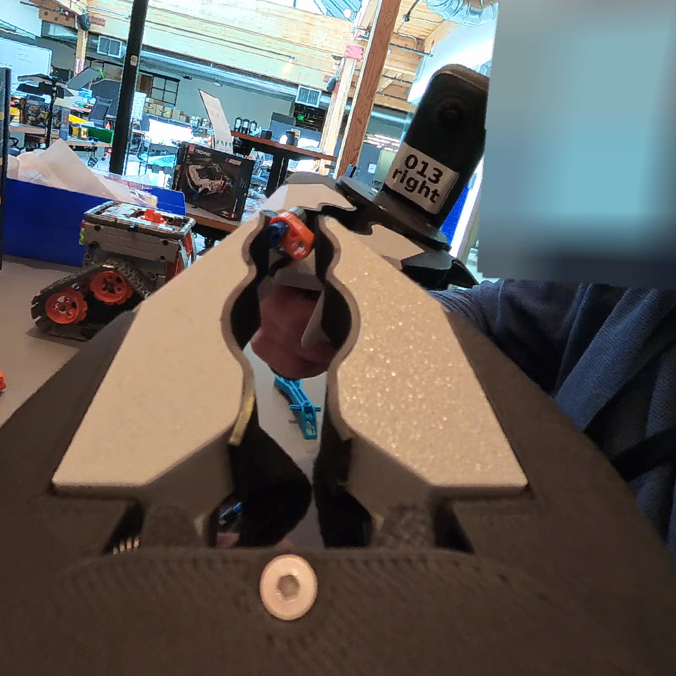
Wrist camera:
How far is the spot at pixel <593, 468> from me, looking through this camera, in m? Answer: 0.073 m
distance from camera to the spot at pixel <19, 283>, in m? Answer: 0.482 m
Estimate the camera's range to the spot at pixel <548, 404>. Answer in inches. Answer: 3.2 in
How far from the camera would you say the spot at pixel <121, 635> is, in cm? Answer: 4.9 cm
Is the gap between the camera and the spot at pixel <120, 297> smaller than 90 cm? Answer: Yes
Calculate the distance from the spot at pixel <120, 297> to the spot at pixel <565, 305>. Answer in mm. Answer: 389 mm
